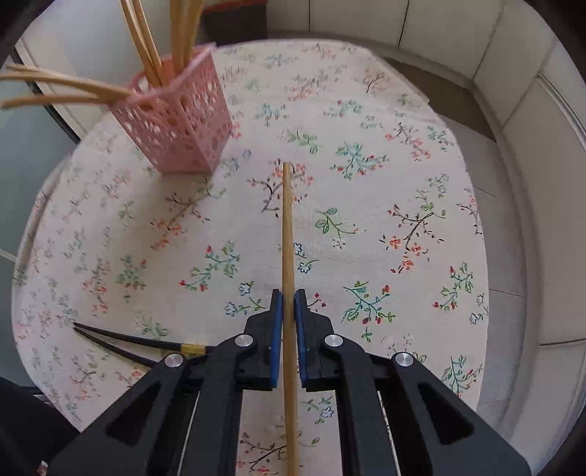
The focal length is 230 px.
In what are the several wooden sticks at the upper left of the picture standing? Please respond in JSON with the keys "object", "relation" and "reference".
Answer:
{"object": "wooden sticks", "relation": "in", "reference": "pink holder"}
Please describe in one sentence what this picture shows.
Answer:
A black two-jawed gripper is positioned at a thin wooden stick above a floral-patterned surface, with a pink holder containing wooden sticks at the upper left and slender black sticks at the lower left.
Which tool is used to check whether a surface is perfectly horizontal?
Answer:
A spirit level is used to check whether a surface is horizontal.
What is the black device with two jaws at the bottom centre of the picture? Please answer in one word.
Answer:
Gripper
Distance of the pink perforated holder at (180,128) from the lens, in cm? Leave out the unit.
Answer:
15.7
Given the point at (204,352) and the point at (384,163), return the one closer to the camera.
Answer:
point at (204,352)
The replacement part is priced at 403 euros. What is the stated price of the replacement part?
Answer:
The replacement part is priced at 403 euros.
